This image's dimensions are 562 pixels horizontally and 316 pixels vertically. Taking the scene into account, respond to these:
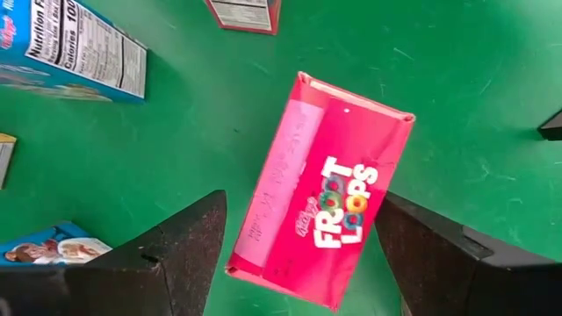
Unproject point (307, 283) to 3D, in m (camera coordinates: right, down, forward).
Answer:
(0.010, 0.042, 0.095)

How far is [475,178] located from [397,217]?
0.528ft

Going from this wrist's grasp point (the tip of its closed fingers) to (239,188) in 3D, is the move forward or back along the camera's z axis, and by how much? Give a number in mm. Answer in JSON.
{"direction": "forward", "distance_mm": 106}

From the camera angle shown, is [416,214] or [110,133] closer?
[416,214]

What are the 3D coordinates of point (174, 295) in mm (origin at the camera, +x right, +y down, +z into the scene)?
(-24, 31, 64)

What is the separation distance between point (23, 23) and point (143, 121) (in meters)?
0.107

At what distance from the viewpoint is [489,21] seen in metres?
0.206

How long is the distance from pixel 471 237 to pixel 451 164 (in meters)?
0.162

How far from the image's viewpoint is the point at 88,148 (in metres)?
0.220

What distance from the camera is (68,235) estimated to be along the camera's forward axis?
0.205 m

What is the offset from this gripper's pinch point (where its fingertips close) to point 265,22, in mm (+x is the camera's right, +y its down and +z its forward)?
(-20, -107, 80)

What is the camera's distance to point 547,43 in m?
0.204

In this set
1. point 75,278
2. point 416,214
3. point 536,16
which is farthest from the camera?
point 536,16

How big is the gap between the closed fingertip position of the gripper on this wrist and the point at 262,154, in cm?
10.9

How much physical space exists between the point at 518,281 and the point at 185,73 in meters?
0.218

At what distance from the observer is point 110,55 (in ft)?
0.552

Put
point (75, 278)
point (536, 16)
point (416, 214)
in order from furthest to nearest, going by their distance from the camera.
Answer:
point (536, 16)
point (416, 214)
point (75, 278)

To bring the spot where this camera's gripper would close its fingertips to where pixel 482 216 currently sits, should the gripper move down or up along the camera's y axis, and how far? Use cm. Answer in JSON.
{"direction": "down", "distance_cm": 2.6}

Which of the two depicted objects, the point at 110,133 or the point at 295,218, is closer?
the point at 295,218

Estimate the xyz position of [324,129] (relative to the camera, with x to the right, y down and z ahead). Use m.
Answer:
(0.015, -0.009, 0.092)

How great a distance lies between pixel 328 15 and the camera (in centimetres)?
21.0

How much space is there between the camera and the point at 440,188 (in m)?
0.209

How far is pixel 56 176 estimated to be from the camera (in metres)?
0.221

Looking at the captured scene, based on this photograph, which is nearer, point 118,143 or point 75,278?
point 75,278

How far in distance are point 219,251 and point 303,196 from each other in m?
0.034

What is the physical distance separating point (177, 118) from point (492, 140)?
234 millimetres

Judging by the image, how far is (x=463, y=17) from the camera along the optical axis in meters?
0.206
